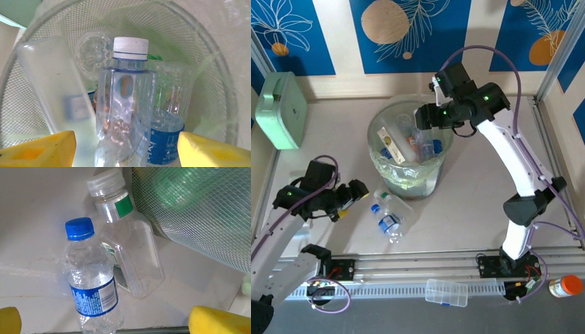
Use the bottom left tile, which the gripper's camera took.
In the wrist camera image, what side-to-side and up-down translation aligns the tool tip with the green tag located at (124, 206)?
Answer: 23mm to the right, 20mm up.
Side of the blue label located at (88, 301) with respect to the end effector: left or right?
Answer: Left.
With 100mm more along my pointing direction, would I still be short of the green tag located at (124, 206)? Yes or no?
Answer: Yes.
What is the depth gap between the gripper fingertips and the blue label located at (88, 301), along the approach direction only?
Answer: 98mm.
